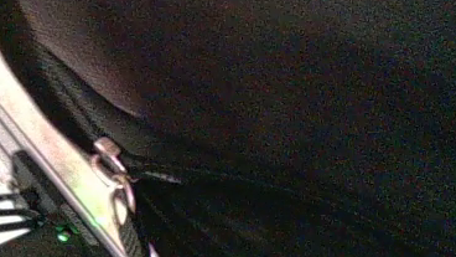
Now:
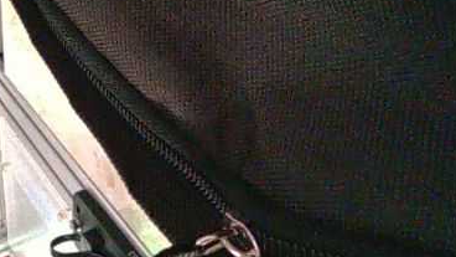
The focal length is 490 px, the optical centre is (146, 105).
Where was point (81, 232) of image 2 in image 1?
[18, 192]
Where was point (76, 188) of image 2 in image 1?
[13, 146]
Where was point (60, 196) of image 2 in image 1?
[0, 161]
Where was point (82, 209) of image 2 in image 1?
[20, 168]
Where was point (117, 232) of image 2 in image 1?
[52, 188]
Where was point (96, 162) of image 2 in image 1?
[32, 119]
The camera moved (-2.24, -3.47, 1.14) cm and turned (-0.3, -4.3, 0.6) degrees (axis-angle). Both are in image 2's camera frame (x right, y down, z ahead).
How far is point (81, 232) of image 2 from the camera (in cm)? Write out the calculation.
In image 1: (18, 192)
Lens distortion: small
Without the rotation = (18, 192) rotated by (0.3, 4.3, -0.6) degrees = (58, 189)
Disparity in y = 189 − 232 = -43 px
Pixels from centre = 189 − 105 = 84 px
Depth = (focal length × move down − pixels from centre × move ahead) ÷ disparity = (490 × (-3.47) − 84 × 1.14) ÷ (-43) = (-1700.3 − 95.76) ÷ (-43) = -1796.06 ÷ (-43) = 41.8 cm
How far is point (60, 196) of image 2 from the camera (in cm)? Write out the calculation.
In image 1: (0, 161)
Lens distortion: small
Without the rotation = (0, 161) rotated by (0.3, 4.3, -0.6) degrees = (40, 159)
Disparity in y = 159 − 196 = -37 px
Pixels from centre = 159 − 105 = 54 px
Depth = (focal length × move down − pixels from centre × move ahead) ÷ disparity = (490 × (-3.47) − 54 × 1.14) ÷ (-37) = (-1700.3 − 61.56) ÷ (-37) = -1761.86 ÷ (-37) = 47.6 cm
